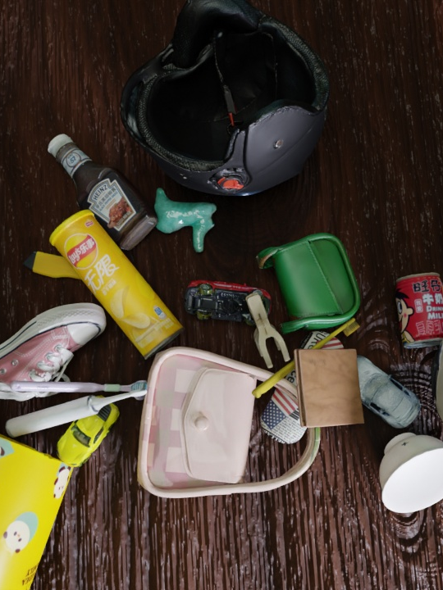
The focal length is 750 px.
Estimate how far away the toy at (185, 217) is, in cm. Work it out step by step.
Edge pixels: (154, 207), (214, 225)
Actual size across the line of sight ≈ 9.0 cm
Size in the image = √((214 − 154)² + (225 − 207)²) = 63 px
Depth = focal length × actual size ÷ size in the image = 750 × 9.0 ÷ 63 = 107.1 cm
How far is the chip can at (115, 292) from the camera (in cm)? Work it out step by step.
Edge pixels: (65, 220), (165, 345)
Actual size across the line of sight ≈ 22.0 cm
Size in the image = √((165 − 65)² + (345 − 220)²) = 160 px
Depth = focal length × actual size ÷ size in the image = 750 × 22.0 ÷ 160 = 103.1 cm
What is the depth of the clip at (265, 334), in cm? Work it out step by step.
Edge pixels: (254, 290), (285, 361)
Actual size across the line of sight ≈ 10.4 cm
Size in the image = √((285 − 254)² + (361 − 290)²) = 77 px
Depth = focal length × actual size ÷ size in the image = 750 × 10.4 ÷ 77 = 101.3 cm
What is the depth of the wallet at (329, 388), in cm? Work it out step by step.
Edge pixels: (329, 349), (329, 426)
Actual size across the line of sight ≈ 10.0 cm
Size in the image = 426 − 349 = 77 px
Depth = focal length × actual size ÷ size in the image = 750 × 10.0 ÷ 77 = 97.4 cm
